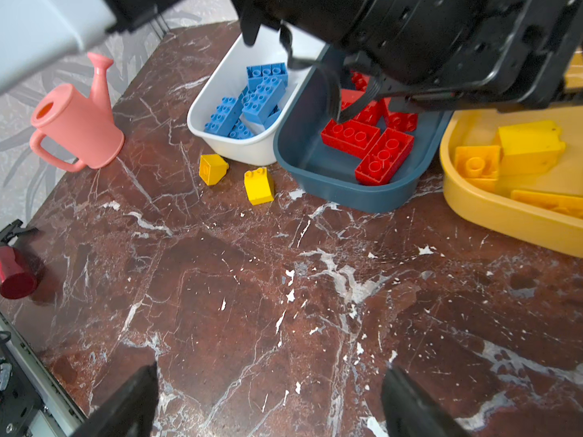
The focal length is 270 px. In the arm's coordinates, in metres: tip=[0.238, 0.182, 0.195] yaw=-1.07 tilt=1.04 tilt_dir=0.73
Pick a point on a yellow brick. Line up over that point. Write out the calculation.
Yellow brick: at (571, 204)
Going straight down, the gripper lands at: (343, 388)
Gap right in the picture: about 0.202 m
Gap up in the picture: about 0.121 m
Picture right, in the arm's axes = (cos(yaw), sin(yaw)) = (cos(-1.07), sin(-1.07)) = (0.480, -0.877)
Picture up, in the arm's axes = (-sin(yaw), cos(yaw)) = (0.877, 0.480)
Move = gap right * picture right + gap up * picture up = 0.202 * (0.480, -0.877) + 0.121 * (0.877, 0.480) = (0.203, -0.119) m
Target = tip + move = (0.238, 0.182) + (0.203, -0.119) = (0.441, 0.063) m
Length of the move = sqrt(0.203^2 + (-0.119)^2) = 0.235 m
Lined up already (within 0.02 m)? 0.235 >= 0.02, so no
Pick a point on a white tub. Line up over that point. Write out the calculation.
White tub: at (252, 150)
Going straight down, the gripper lands at: (343, 388)
Gap right in the picture: about -0.073 m
Gap up in the picture: about 0.248 m
Picture right, in the arm's axes = (cos(yaw), sin(yaw)) = (cos(-1.07), sin(-1.07)) = (0.480, -0.877)
Picture up, in the arm's axes = (-sin(yaw), cos(yaw)) = (0.877, 0.480)
Move = gap right * picture right + gap up * picture up = -0.073 * (0.480, -0.877) + 0.248 * (0.877, 0.480) = (0.182, 0.183) m
Target = tip + move = (0.238, 0.182) + (0.182, 0.183) = (0.420, 0.365) m
Length of the move = sqrt(0.182^2 + 0.183^2) = 0.258 m
Lined up already (within 0.02 m)? 0.258 >= 0.02, so no
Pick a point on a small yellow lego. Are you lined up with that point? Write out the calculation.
Small yellow lego: at (258, 180)
Going straight down, the gripper lands at: (343, 388)
Gap right in the picture: about -0.073 m
Gap up in the picture: about 0.216 m
Picture right, in the arm's axes = (cos(yaw), sin(yaw)) = (cos(-1.07), sin(-1.07)) = (0.480, -0.877)
Picture up, in the arm's axes = (-sin(yaw), cos(yaw)) = (0.877, 0.480)
Move = gap right * picture right + gap up * picture up = -0.073 * (0.480, -0.877) + 0.216 * (0.877, 0.480) = (0.154, 0.168) m
Target = tip + move = (0.238, 0.182) + (0.154, 0.168) = (0.392, 0.350) m
Length of the move = sqrt(0.154^2 + 0.168^2) = 0.228 m
Lined up (within 0.02 m)? 0.228 >= 0.02, so no
